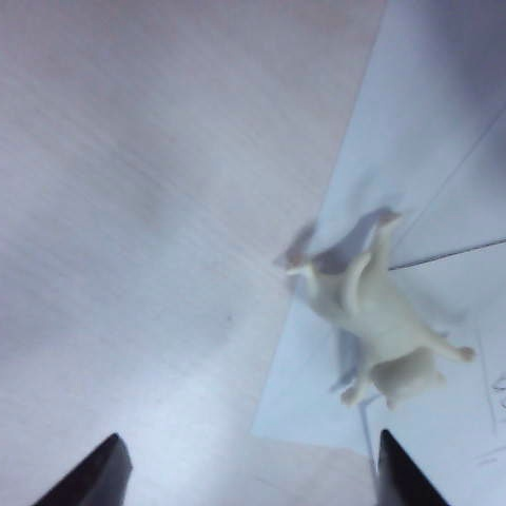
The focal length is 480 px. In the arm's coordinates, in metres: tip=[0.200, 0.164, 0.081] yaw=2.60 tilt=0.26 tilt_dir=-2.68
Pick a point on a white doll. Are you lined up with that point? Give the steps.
White doll: at (359, 299)
Spot straight below the gripper: (250, 316)
Offset right in the image ≈ 0.030 m
Offset up in the image ≈ 0.011 m
Image right, in the arm's axes = (cos(yaw), sin(yaw)) = (cos(2.60), sin(2.60)) = (-0.857, 0.516)
Image up, in the arm's axes = (-sin(yaw), cos(yaw)) = (-0.516, -0.857)
Move = offset right · image right + offset up · image up = 0.030 · (-0.857, 0.516) + 0.011 · (-0.516, -0.857) = (-0.031, 0.006) m
New position = tip + move = (0.200, 0.164) + (-0.031, 0.006) = (0.169, 0.170) m
Length of the move = √((-0.031)² + 0.006²) = 0.032 m
Lined up (within 0.02 m)? 0.032 ≥ 0.02, so no
